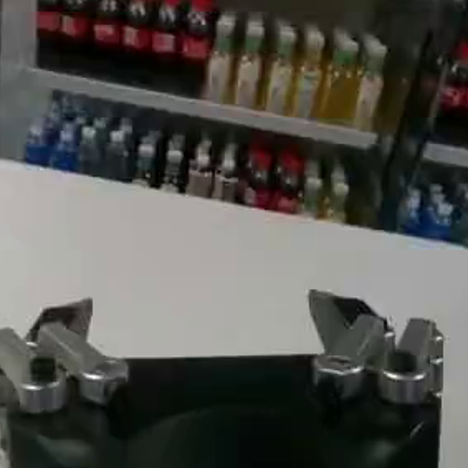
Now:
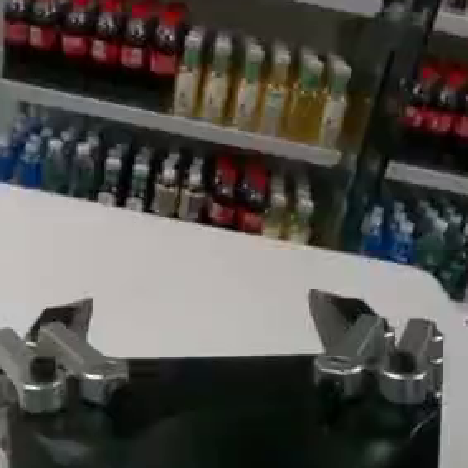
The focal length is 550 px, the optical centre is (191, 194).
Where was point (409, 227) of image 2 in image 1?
[448, 209]
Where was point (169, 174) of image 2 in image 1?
[202, 160]
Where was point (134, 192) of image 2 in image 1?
[168, 178]
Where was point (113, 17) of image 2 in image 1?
[144, 3]
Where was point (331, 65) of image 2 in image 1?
[366, 45]
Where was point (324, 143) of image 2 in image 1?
[360, 124]
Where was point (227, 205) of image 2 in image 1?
[261, 190]
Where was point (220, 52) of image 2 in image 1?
[252, 35]
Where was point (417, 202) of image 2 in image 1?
[456, 184]
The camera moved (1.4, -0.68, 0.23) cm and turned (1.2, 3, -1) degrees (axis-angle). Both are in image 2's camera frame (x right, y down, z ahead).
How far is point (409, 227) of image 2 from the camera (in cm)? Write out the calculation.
Match in image 1: (448, 209)
Lens distortion: small
Without the rotation = (448, 209) rotated by (-1.2, -3, 1) degrees = (414, 224)
Disparity in x = 414 - 409 = 5 px, too small to triangulate
Estimated depth ≈ 140.5 cm
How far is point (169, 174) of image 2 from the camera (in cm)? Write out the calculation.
Match in image 1: (202, 160)
Lens distortion: small
Without the rotation = (202, 160) rotated by (-1.2, -3, 1) degrees = (174, 171)
Disparity in x = 174 - 169 = 5 px, too small to triangulate
Estimated depth ≈ 140.1 cm
